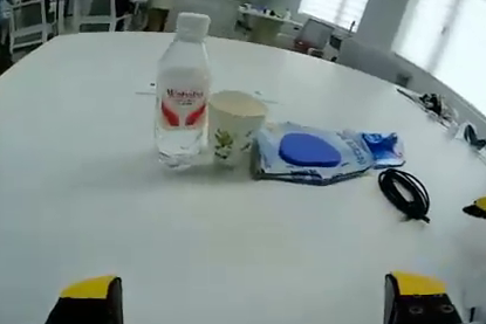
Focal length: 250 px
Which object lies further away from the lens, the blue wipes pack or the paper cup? the blue wipes pack
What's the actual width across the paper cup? 0.058m
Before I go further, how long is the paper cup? 0.093m
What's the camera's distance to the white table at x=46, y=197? 0.199m
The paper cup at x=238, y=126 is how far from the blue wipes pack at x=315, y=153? 0.153m
